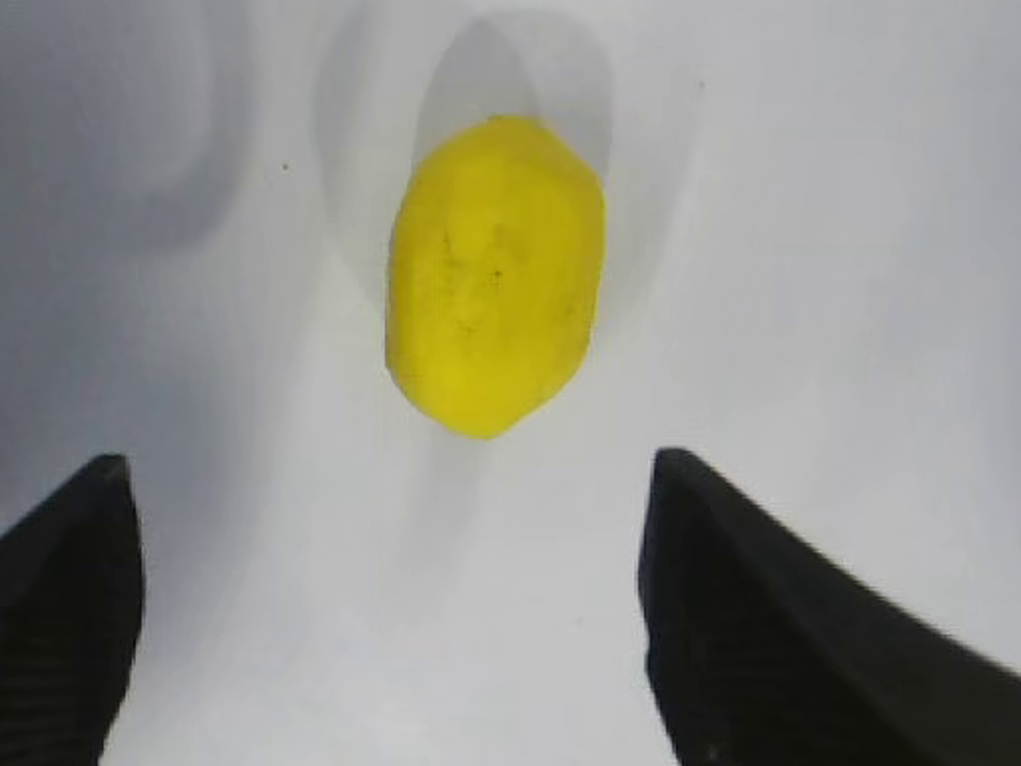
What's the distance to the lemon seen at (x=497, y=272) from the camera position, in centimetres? Approx. 19.4cm.
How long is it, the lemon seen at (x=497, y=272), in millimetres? Approx. 68mm.
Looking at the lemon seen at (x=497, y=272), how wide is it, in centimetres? Approx. 4.4cm.
